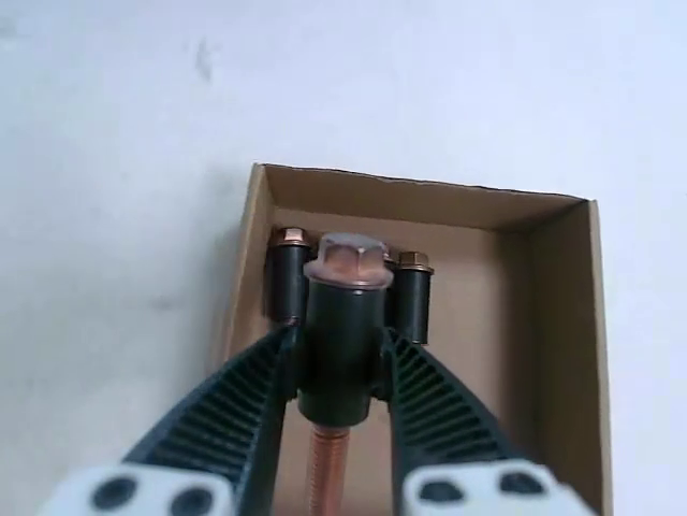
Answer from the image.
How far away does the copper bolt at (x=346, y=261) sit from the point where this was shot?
about 4.8 inches
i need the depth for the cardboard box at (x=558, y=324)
about 8.7 inches
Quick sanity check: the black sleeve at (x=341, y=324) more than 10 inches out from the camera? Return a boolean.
false
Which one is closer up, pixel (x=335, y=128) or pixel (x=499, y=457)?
pixel (x=499, y=457)
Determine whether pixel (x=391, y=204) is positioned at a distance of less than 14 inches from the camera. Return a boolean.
true
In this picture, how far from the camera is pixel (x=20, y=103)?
about 10.3 inches
